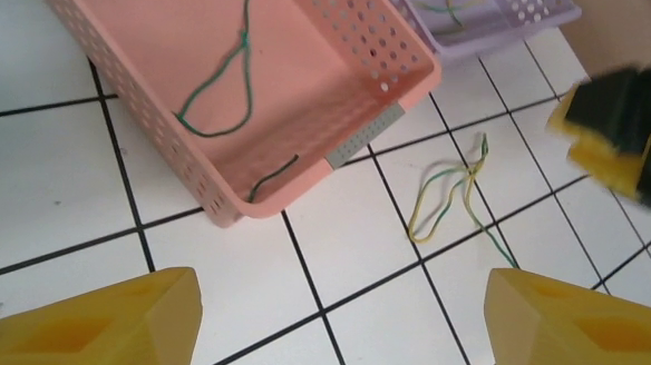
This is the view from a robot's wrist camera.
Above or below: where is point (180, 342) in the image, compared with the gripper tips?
Below

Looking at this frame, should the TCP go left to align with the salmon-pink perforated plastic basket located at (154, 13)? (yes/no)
Yes

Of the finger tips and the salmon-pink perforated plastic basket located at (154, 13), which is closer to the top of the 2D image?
The salmon-pink perforated plastic basket located at (154, 13)

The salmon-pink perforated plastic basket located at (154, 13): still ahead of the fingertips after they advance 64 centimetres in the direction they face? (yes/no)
No

